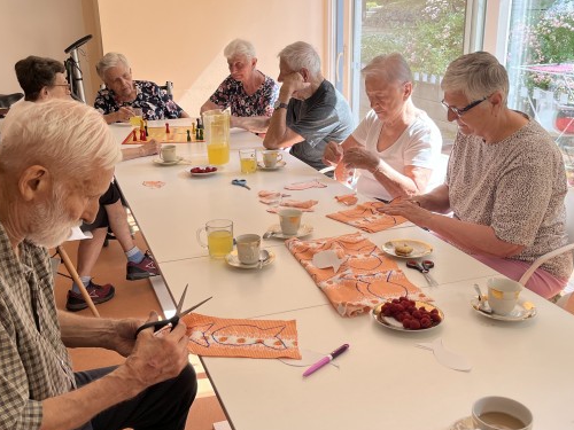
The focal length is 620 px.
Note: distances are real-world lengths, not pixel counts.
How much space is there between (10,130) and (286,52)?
2421mm

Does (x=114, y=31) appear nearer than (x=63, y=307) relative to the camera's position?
No

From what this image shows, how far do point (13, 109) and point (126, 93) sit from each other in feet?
9.78

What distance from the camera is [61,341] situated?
1.44 metres

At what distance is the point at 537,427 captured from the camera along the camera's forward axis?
105 cm

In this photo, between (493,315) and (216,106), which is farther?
(216,106)

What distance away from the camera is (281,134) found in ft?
10.9

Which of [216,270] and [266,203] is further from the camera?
[266,203]

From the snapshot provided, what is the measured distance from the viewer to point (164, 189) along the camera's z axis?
2554 millimetres

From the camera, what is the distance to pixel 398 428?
1.05m

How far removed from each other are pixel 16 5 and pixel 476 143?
4769mm

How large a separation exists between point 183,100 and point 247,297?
4313mm

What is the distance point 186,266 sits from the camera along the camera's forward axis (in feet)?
5.69

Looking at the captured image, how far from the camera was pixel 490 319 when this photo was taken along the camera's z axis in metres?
1.42

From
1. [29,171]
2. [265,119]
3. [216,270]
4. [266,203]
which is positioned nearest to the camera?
[29,171]

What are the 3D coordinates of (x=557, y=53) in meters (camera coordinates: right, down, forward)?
(1.44, -0.86, 3.33)

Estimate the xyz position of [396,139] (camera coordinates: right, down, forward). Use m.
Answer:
(0.50, -0.34, 2.83)

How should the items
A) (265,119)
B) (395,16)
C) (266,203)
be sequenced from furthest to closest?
(395,16), (265,119), (266,203)

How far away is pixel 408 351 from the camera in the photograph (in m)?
1.29

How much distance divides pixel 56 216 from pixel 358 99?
4.77 metres

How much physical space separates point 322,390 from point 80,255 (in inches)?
98.0

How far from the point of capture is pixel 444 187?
98.2 inches

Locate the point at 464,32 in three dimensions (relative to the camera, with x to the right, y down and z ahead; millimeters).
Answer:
(1116, -1149, 3942)
